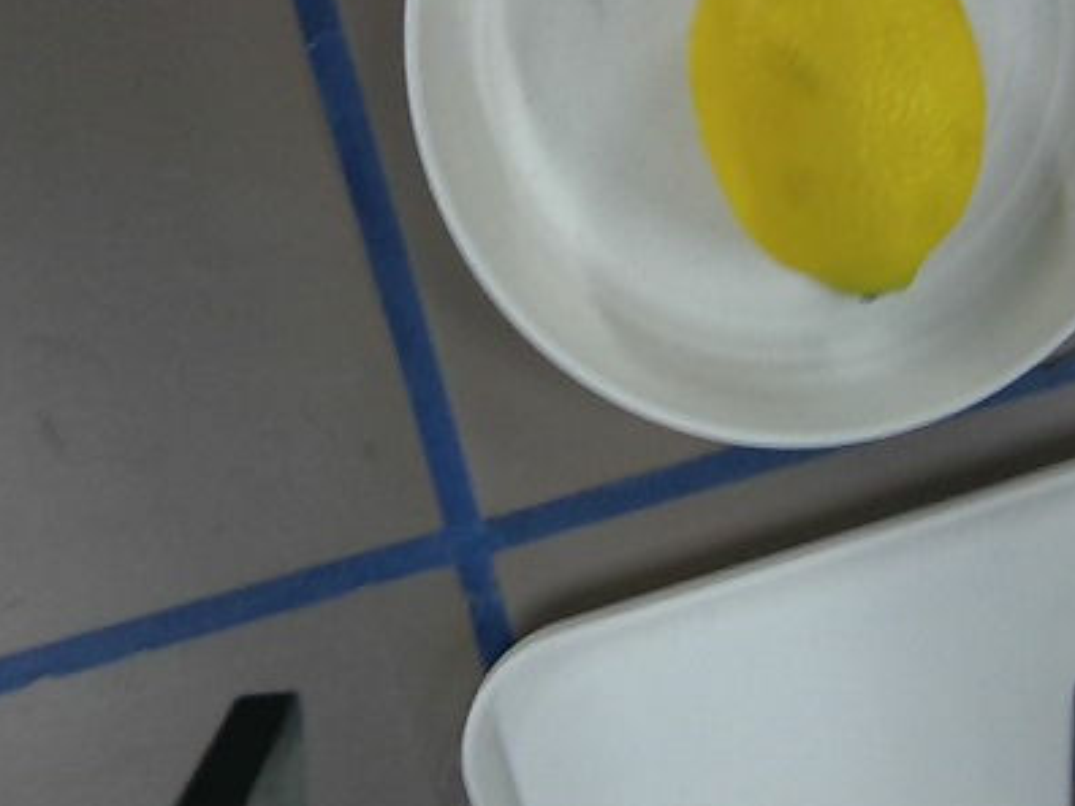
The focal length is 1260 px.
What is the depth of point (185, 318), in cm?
31.8
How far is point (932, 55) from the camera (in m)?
0.264
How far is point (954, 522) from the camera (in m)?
0.352
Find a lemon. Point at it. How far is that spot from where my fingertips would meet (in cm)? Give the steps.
Where the fingertips would meet: at (679, 715), depth ~ 16.0 cm
Lemon: at (837, 85), depth ~ 26.2 cm
Ahead = object depth - fingertip depth = 26.2 - 16.0 = 10.2 cm
Right of the fingertips ~ 4.0 cm
Down from the fingertips ~ -9.4 cm
Distance = sqrt(ahead**2 + right**2 + down**2) = sqrt(10.2**2 + 4.0**2 + (-9.4)**2) = 14.4 cm
